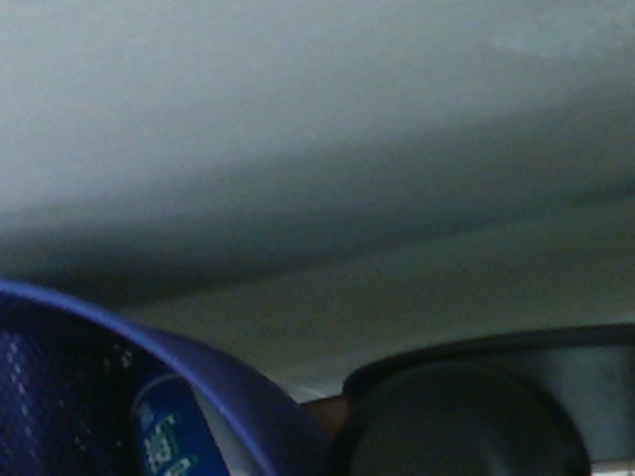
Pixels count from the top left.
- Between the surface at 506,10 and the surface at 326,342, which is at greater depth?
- the surface at 326,342
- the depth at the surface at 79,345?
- 27.7 centimeters
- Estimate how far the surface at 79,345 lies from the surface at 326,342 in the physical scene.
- 16.6 centimeters
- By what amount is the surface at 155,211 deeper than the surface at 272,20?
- 8.0 centimeters
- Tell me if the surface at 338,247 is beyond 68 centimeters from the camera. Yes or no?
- no
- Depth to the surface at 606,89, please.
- 22.6 centimeters
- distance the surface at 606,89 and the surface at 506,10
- 5.2 centimeters
